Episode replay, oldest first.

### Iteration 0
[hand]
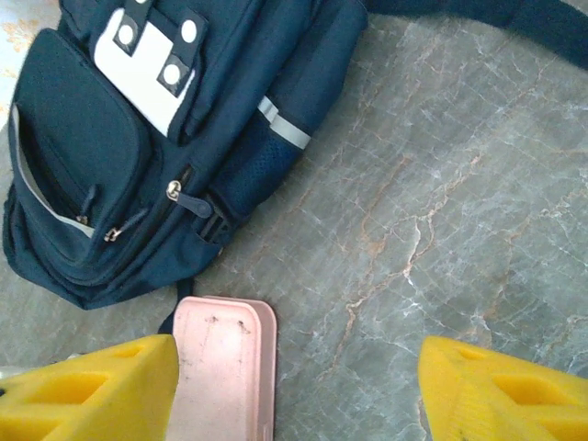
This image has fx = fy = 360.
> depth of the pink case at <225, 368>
approximately 26.7 centimetres

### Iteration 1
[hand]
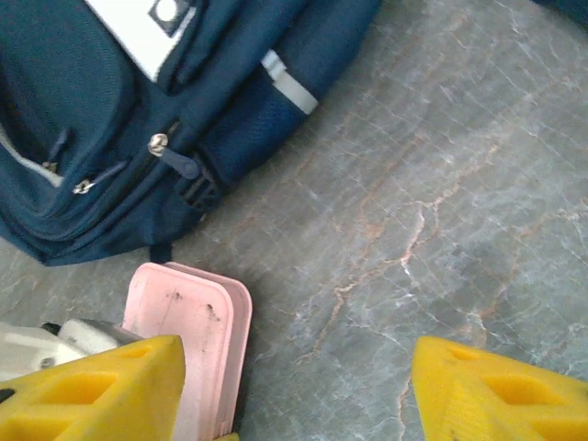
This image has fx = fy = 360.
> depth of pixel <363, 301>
approximately 23.3 centimetres
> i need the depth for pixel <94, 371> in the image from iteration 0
approximately 7.0 centimetres
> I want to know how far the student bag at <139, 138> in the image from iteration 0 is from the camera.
approximately 26.8 centimetres
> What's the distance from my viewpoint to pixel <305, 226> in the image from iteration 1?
approximately 25.7 centimetres
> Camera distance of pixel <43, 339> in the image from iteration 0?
approximately 45.3 centimetres
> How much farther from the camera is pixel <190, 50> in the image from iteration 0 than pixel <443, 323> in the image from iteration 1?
4.1 centimetres
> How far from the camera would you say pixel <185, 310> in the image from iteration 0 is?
approximately 29.5 centimetres
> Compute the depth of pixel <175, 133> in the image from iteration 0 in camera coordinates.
approximately 26.4 centimetres
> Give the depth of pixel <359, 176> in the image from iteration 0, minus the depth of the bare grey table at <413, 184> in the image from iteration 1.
3.9 centimetres
